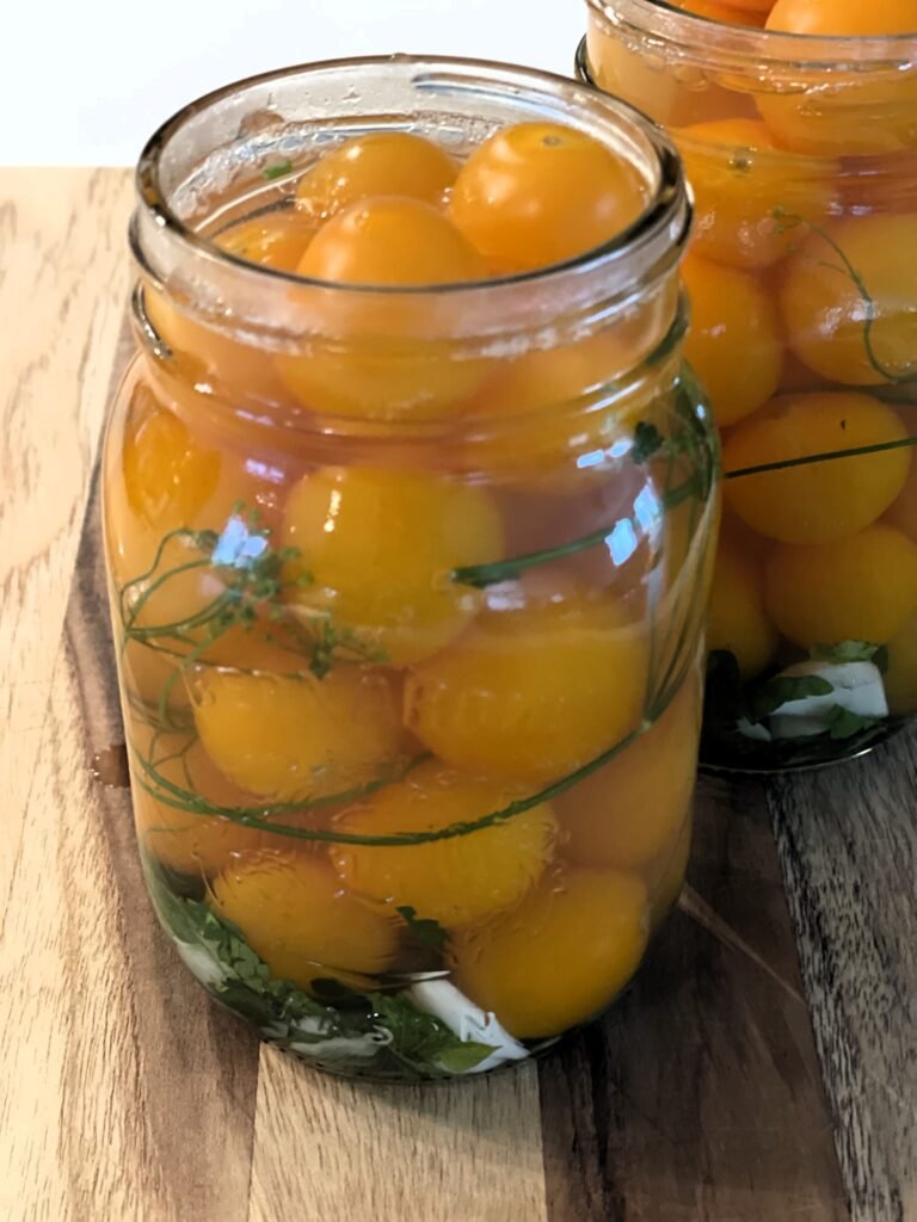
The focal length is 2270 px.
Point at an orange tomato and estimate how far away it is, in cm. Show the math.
Location: (531, 690)
Endpoints: (410, 728), (647, 653)
Size in pixels = √((647 - 410)² + (728 - 653)²) = 249 px
True size ≈ 3.2 cm
Depth = focal length · true size / size in pixels = 2270 · 3.2 / 249 = 29.2 cm
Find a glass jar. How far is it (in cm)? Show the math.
Location: (405, 586)
Endpoints: (375, 65), (435, 1077)
Size in pixels = √((435 - 375)² + (1077 - 65)²) = 1014 px
True size ≈ 13.5 cm
Depth = focal length · true size / size in pixels = 2270 · 13.5 / 1014 = 30.2 cm
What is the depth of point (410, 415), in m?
0.283
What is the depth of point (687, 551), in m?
0.312
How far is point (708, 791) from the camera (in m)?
0.386
